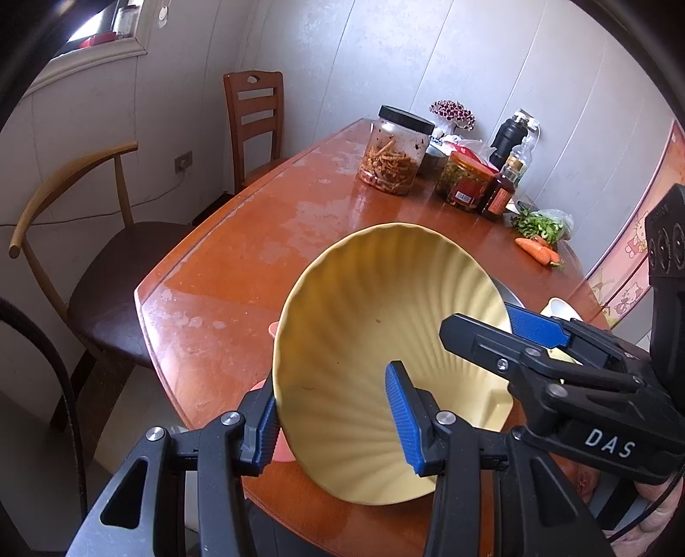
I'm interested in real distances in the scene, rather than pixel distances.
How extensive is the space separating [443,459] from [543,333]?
4.85 inches

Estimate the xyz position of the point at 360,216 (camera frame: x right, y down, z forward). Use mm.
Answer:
(27, -108, 330)

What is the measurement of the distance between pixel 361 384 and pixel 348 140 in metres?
0.639

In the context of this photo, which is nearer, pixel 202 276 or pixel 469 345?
pixel 469 345

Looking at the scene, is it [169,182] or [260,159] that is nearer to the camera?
[169,182]

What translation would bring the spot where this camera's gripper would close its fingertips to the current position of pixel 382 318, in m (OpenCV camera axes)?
(0.024, -0.024, 0.016)

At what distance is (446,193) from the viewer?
1.508 ft

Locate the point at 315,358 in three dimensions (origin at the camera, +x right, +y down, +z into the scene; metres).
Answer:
(-0.011, 0.027, 0.117)

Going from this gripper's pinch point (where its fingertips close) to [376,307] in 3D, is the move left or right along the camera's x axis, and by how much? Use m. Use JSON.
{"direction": "right", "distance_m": 0.021}

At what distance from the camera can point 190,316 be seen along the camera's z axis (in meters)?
0.178

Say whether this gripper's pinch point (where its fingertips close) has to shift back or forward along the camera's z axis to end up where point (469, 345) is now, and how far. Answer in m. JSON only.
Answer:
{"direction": "back", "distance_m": 0.022}

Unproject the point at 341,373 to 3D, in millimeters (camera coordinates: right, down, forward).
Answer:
(1, 36, 125)

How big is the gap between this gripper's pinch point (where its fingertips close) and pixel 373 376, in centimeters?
2.0

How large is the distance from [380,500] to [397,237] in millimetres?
133

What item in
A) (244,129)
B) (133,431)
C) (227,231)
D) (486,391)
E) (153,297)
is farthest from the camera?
(244,129)

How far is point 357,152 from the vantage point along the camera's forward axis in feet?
1.732

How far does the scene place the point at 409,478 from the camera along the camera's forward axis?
0.106 metres

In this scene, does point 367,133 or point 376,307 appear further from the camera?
point 367,133

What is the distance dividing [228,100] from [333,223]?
83.3cm

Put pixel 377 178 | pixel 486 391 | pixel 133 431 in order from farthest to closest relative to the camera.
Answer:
1. pixel 133 431
2. pixel 377 178
3. pixel 486 391

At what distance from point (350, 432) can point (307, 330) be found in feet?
0.174

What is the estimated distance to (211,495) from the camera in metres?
0.045

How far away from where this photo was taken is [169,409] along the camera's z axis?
71.9 cm

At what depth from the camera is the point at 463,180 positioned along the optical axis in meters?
0.422

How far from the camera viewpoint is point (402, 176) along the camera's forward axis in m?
0.388

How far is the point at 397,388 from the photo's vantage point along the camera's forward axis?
0.329 ft

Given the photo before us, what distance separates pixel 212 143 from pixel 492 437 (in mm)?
1433
